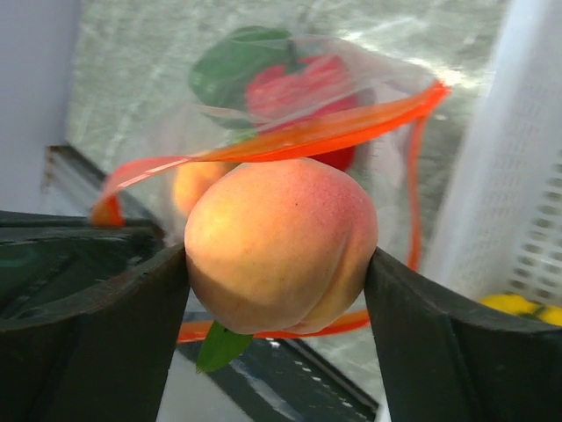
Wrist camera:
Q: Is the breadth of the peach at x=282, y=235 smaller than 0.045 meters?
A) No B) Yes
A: A)
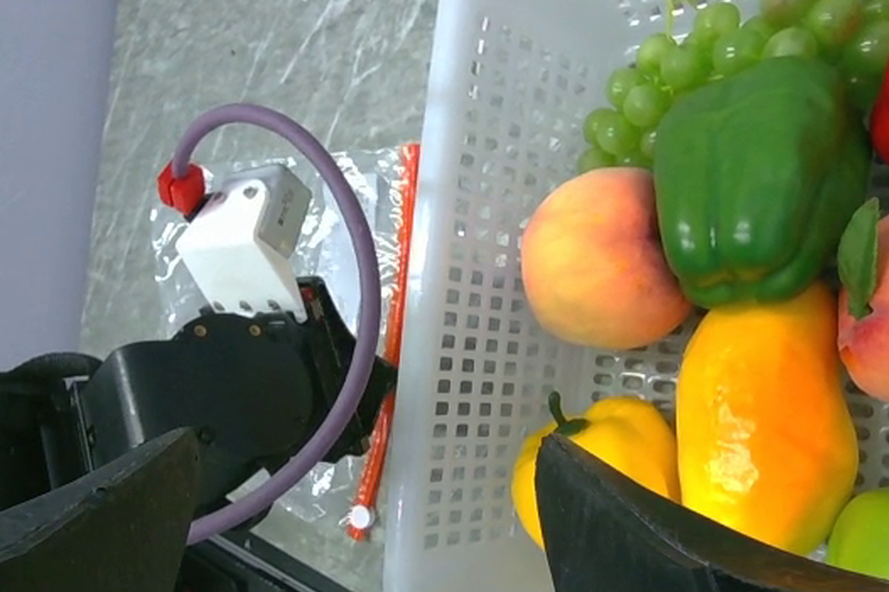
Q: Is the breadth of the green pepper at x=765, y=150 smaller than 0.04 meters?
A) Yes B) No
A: B)
